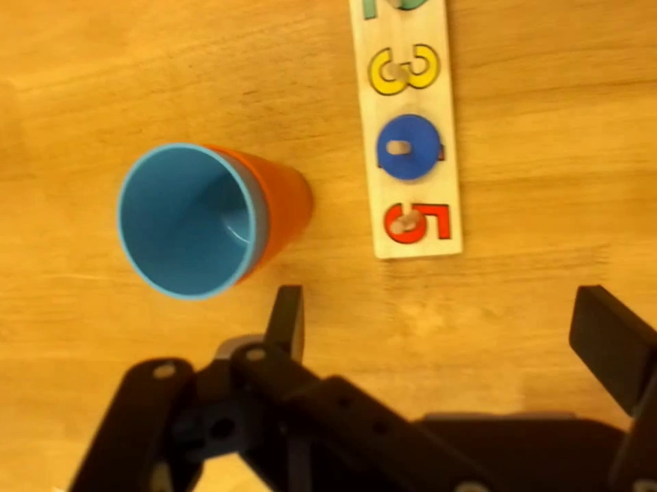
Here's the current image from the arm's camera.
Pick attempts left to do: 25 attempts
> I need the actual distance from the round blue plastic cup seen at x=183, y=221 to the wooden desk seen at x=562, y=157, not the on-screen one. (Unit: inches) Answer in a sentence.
The distance is about 8.8 inches.
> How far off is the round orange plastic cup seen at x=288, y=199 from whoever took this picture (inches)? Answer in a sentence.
I'd say 11.4 inches.
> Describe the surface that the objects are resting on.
They are on a warm-toned wooden tabletop with visible grain.
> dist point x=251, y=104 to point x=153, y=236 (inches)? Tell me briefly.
Straight line: 4.6 inches.
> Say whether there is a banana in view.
No, there isn't.
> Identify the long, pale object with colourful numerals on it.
It is a wooden number board with small pegs.
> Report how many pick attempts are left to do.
25 attempts
